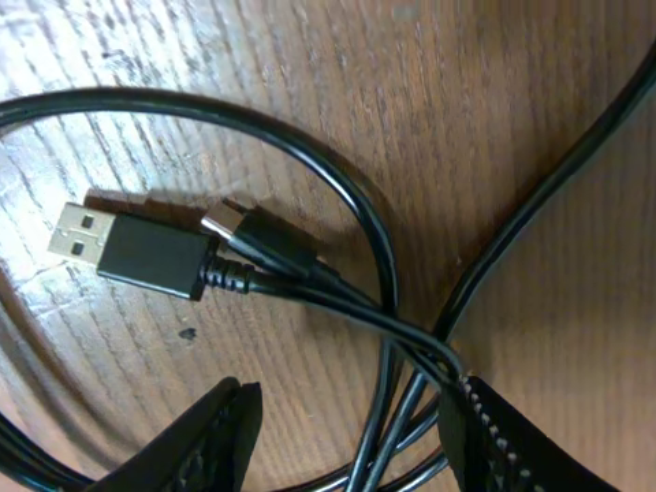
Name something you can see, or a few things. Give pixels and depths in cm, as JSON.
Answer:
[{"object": "USB-A plug", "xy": [133, 249], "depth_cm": 9.6}, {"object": "small plug", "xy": [248, 220], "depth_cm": 9.8}]

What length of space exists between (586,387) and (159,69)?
0.451 feet

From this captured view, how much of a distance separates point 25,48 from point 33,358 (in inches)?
3.05

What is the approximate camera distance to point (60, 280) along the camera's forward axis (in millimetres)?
111

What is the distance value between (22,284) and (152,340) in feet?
0.108

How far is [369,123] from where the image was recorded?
0.094 meters

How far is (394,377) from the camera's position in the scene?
120mm

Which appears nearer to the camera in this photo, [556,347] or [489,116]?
[489,116]

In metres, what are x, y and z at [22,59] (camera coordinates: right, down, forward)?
(-0.060, -0.037, 0.090)

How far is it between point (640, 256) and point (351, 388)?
8.3 cm

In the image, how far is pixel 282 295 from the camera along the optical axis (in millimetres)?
101

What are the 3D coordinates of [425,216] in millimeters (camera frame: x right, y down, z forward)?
(23, -7, 103)

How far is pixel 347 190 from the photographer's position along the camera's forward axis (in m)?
0.098

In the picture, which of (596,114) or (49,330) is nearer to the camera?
(596,114)

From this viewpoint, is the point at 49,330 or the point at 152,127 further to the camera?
the point at 49,330

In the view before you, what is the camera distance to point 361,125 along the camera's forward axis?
0.309 feet

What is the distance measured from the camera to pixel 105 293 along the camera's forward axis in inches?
4.41

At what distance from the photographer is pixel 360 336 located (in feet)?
0.384
